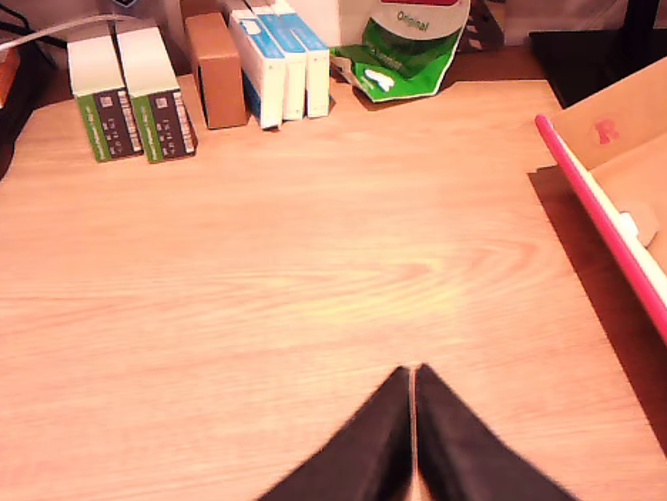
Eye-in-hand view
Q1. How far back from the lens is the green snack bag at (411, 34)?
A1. 0.542 m

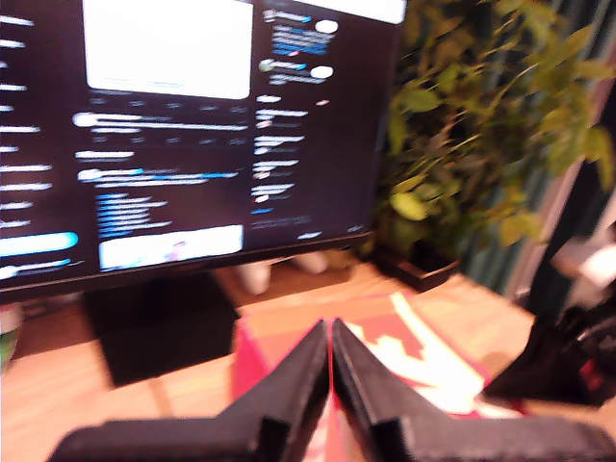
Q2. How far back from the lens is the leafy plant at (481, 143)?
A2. 0.725 m

